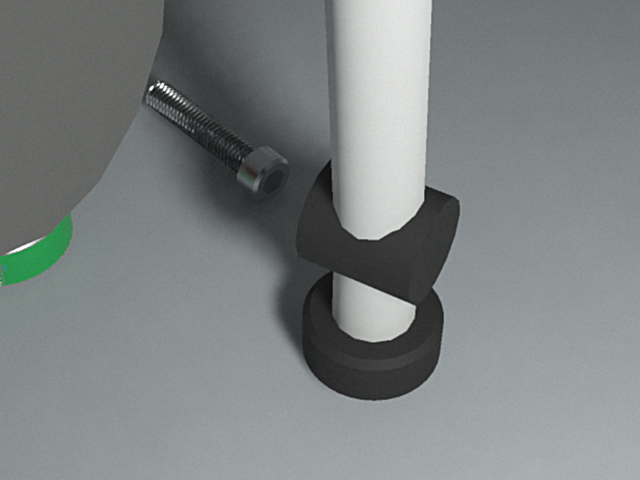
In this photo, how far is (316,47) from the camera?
3.133 feet

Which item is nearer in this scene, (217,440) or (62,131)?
(62,131)

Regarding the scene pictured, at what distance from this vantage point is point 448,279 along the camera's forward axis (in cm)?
81.2

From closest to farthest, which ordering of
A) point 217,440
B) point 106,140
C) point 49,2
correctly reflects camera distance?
point 49,2
point 106,140
point 217,440

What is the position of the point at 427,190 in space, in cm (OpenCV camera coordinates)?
(5.4, -2.5, 68.6)

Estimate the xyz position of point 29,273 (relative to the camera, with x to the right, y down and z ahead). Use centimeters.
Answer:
(-16.9, 1.9, 79.9)

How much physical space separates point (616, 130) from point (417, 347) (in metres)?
0.256

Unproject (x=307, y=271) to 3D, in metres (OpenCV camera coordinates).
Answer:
(-0.007, 0.019, 0.815)

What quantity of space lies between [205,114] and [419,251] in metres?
0.252

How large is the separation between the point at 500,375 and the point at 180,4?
0.386 m

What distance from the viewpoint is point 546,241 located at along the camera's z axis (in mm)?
833

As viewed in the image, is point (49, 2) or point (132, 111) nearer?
point (49, 2)

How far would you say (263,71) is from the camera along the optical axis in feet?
3.074

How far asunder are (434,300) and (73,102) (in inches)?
22.17

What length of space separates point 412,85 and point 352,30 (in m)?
0.044

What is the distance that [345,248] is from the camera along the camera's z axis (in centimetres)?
68.1

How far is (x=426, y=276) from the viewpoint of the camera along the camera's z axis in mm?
696

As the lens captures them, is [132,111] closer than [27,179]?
No

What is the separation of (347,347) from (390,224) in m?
0.095

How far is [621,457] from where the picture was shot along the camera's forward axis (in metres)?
0.728

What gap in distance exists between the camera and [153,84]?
88.9 cm

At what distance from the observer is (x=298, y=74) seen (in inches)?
36.82

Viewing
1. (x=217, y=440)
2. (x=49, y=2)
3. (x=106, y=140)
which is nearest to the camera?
(x=49, y=2)
